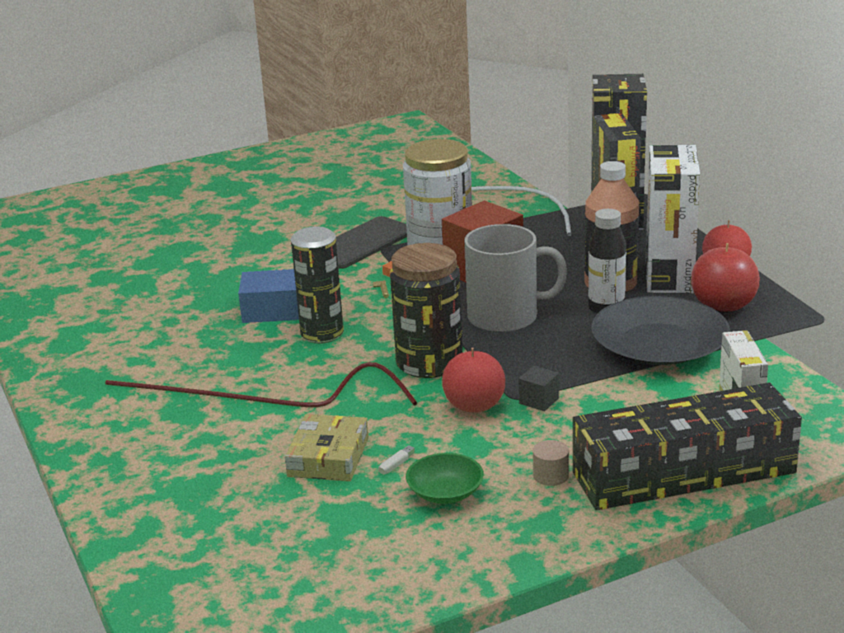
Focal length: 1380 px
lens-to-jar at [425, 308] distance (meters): 1.53
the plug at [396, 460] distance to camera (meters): 1.42
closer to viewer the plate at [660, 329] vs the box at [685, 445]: box
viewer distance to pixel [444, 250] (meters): 1.55
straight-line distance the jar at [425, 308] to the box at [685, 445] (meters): 0.35
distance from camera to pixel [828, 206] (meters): 1.93
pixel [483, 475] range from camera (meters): 1.36
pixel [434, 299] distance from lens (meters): 1.52
